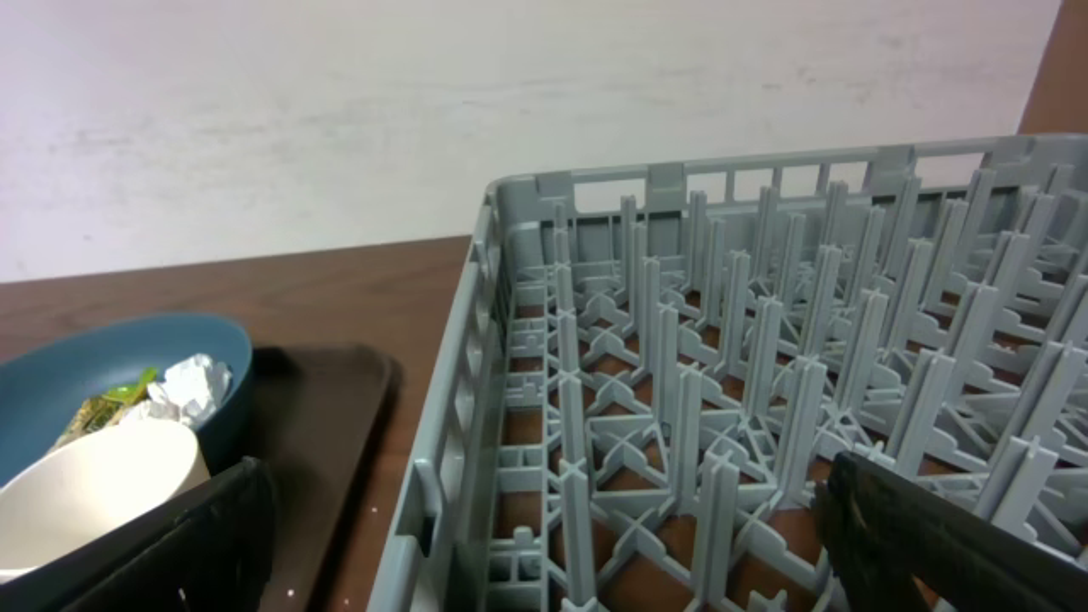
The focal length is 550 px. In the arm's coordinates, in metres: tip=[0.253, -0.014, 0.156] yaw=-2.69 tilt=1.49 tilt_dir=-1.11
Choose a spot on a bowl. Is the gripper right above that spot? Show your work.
Bowl: pixel (111, 475)
Spot straight below the gripper: below the picture
Error right in the picture ≈ -0.196 m
Error up in the picture ≈ 0.104 m
Picture right, in the arm's axes = (cos(yaw), sin(yaw)) = (cos(-2.69), sin(-2.69)) = (-0.900, -0.436)
Picture up, in the arm's axes = (-sin(yaw), cos(yaw)) = (0.436, -0.900)
Move = error right × picture right + error up × picture up = -0.196 × (-0.900, -0.436) + 0.104 × (0.436, -0.900) = (0.222, -0.008) m
Target = tip + move = (0.253, -0.014) + (0.222, -0.008) = (0.475, -0.022) m
Distance to move = √(0.222² + (-0.008)²) = 0.222 m
Lined up (within 0.02 m)? 0.222 ≥ 0.02, so no
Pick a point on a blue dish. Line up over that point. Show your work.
Blue dish: pixel (96, 359)
Spot straight below the gripper: below the picture
Error right in the picture ≈ -0.333 m
Error up in the picture ≈ 0.255 m
Picture right, in the arm's axes = (cos(yaw), sin(yaw)) = (cos(-2.69), sin(-2.69)) = (-0.900, -0.436)
Picture up, in the arm's axes = (-sin(yaw), cos(yaw)) = (0.436, -0.900)
Move = error right × picture right + error up × picture up = -0.333 × (-0.900, -0.436) + 0.255 × (0.436, -0.900) = (0.411, -0.084) m
Target = tip + move = (0.253, -0.014) + (0.411, -0.084) = (0.664, -0.098) m
Distance to move = √(0.411² + (-0.084)²) = 0.419 m
Lined up before moving (within 0.02 m)? 0.419 ≥ 0.02, so no
